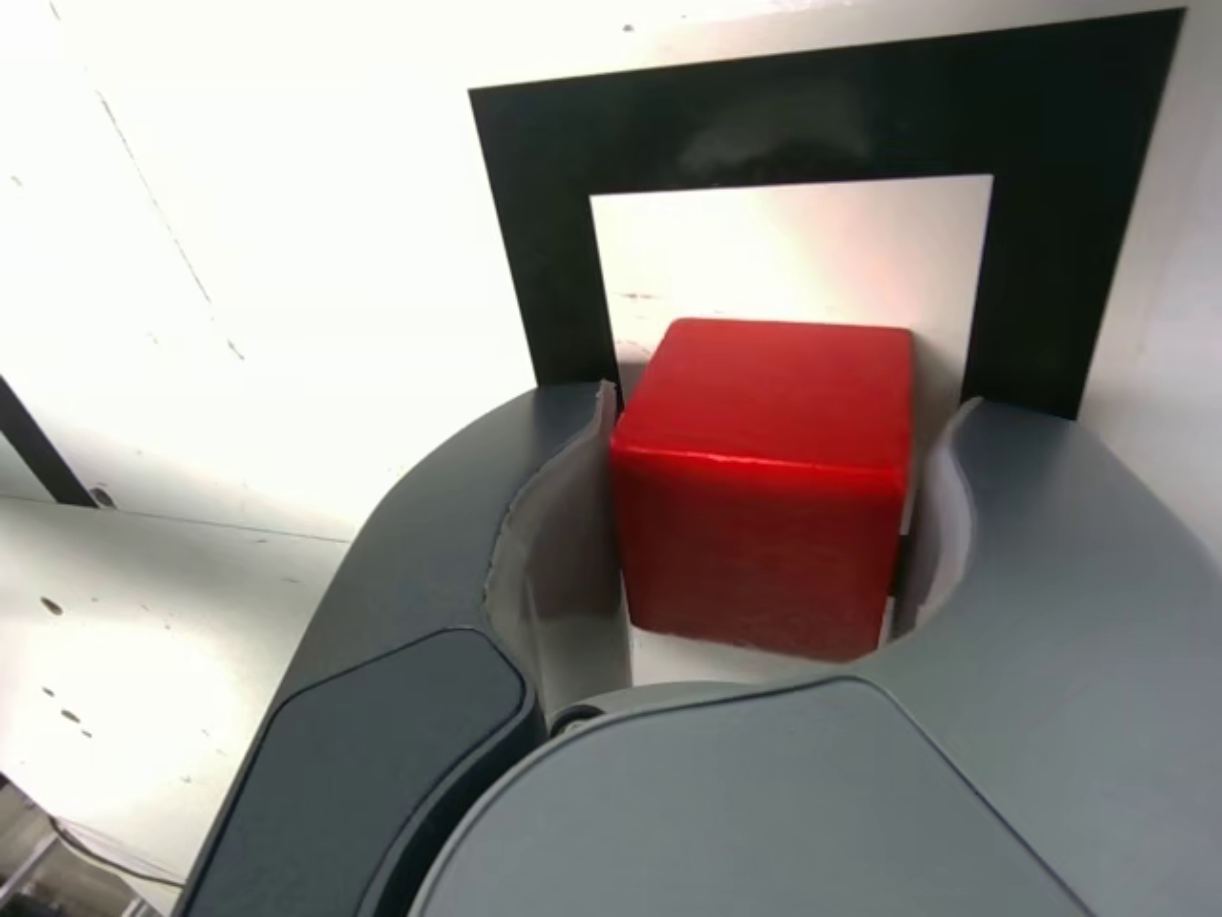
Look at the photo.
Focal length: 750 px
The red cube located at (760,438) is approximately 3.9 centimetres in width.
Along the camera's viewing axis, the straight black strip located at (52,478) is 23.9 centimetres out.
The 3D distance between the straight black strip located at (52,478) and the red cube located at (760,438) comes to 24.3 centimetres.
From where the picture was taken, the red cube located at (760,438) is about 10.2 centimetres away.
